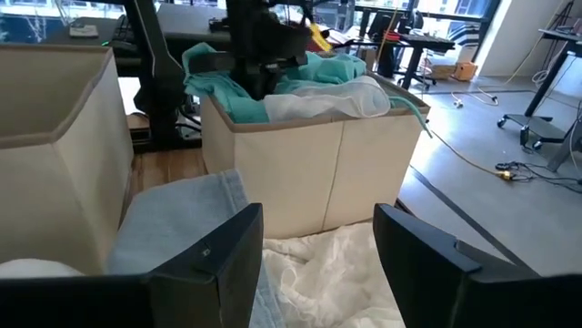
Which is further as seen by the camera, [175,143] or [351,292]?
[175,143]

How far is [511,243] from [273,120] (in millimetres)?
2056

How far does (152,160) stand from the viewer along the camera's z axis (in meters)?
0.58

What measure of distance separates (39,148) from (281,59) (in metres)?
0.27

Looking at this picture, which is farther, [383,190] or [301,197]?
[383,190]

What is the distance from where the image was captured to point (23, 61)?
1.410 ft

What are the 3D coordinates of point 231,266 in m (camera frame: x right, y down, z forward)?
(-0.015, 0.023, 0.067)

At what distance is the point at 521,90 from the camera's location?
15.123 feet

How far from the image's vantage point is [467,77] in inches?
182.08

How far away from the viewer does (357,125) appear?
37.6 cm

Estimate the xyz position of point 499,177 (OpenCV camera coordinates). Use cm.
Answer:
(169.1, 11.2, 244.2)

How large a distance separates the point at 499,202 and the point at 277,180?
7.651 ft

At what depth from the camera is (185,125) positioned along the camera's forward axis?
25.50 inches

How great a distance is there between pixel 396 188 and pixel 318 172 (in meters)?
0.17

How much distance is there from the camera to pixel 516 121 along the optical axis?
3.18 m

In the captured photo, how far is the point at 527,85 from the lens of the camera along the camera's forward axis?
4818 mm

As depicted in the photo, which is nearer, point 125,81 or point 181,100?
point 181,100
